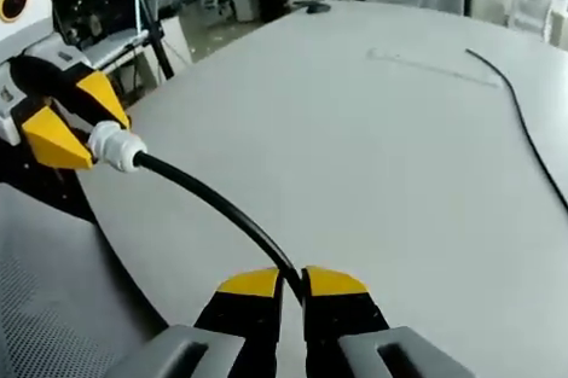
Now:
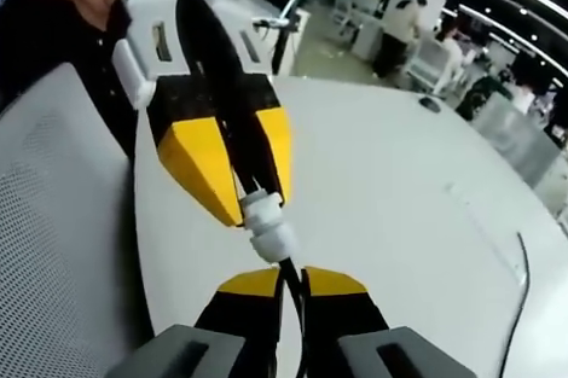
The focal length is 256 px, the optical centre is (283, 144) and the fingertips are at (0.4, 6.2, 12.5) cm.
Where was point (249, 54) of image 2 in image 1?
[65, 60]
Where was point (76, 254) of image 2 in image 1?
[90, 315]
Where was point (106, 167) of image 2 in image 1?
[77, 236]
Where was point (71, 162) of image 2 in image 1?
[44, 247]
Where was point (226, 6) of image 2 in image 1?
[42, 47]
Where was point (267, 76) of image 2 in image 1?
[83, 63]
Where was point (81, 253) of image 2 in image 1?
[94, 312]
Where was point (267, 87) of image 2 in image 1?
[83, 68]
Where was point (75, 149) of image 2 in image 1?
[43, 238]
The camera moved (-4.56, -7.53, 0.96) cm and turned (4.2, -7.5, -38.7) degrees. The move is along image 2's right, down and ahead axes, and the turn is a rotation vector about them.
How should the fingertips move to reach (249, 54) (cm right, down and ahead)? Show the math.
Match in image 1: (65, 60)
Lens distortion: too large to triangulate
Estimated depth ≈ 13.3 cm
Right of the camera ≈ -1.8 cm
Down from the camera ≈ -4.9 cm
From the fingertips = (right, down, depth) - fingertips = (-1.8, -4.9, 13.3) - (0.4, 6.2, 12.5) = (-2.2, -11.1, 0.8) cm
Between the fingers? no
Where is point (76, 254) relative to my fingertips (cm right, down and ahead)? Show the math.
Match in image 1: (90, 315)
Lens distortion: too large to triangulate
Estimated depth ≈ 16.4 cm
Right of the camera ≈ -19.3 cm
Down from the camera ≈ 10.2 cm
From the fingertips = (right, down, depth) - fingertips = (-19.3, 10.2, 16.4) - (0.4, 6.2, 12.5) = (-19.7, 4.0, 3.9) cm
Between the fingers? no
